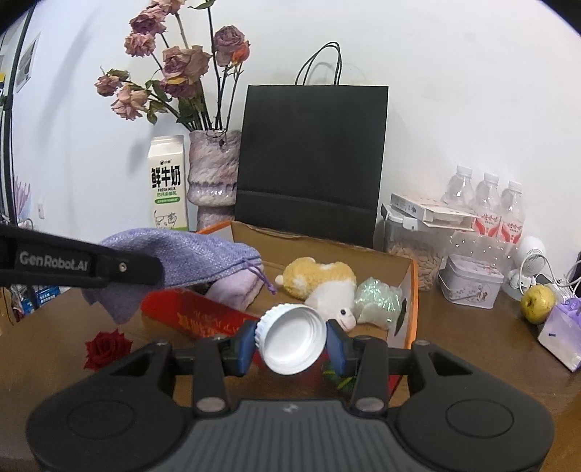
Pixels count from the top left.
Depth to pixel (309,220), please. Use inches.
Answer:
17.9 inches.
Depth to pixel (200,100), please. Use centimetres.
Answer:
39.9 centimetres.
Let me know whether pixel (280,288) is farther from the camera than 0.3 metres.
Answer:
Yes.
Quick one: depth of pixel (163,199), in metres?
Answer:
0.474 metres.
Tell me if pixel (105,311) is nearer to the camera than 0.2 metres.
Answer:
No.
